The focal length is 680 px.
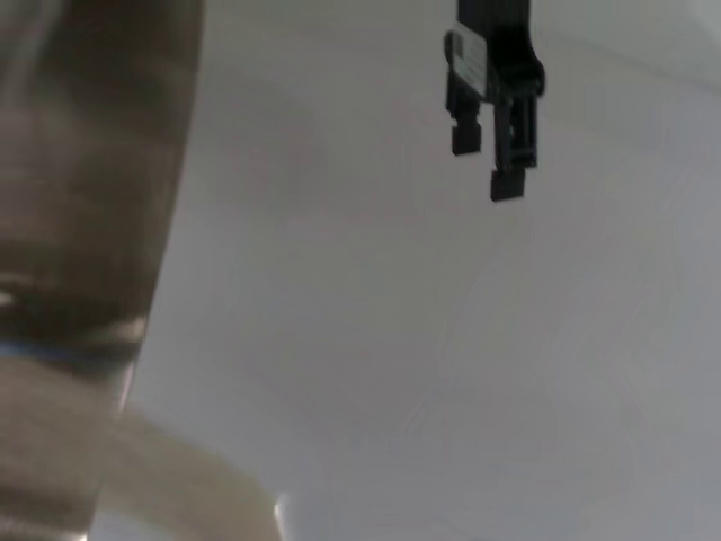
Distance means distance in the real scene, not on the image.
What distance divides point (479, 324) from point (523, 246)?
0.260 ft

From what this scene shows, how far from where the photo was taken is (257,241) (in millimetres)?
554

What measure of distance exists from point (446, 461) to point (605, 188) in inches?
10.94

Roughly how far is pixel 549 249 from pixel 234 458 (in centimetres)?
31.2

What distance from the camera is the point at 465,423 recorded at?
551 mm

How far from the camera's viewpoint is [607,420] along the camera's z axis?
569mm

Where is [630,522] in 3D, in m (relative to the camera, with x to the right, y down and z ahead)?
(0.206, 0.197, 0.542)

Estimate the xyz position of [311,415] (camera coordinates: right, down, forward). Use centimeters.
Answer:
(-4.4, 11.2, 53.2)

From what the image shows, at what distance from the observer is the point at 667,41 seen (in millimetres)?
633

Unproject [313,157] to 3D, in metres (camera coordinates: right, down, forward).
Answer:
(-0.046, -0.096, 0.570)

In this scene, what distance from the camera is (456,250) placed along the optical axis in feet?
1.900

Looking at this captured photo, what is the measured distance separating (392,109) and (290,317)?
7.77 inches

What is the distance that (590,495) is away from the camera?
54.1 centimetres

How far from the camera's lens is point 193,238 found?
1.786 feet

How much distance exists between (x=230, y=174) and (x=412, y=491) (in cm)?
28.7

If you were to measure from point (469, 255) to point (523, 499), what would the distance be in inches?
7.85

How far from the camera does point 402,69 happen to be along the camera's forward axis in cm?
59.0

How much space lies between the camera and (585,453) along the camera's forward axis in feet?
1.822
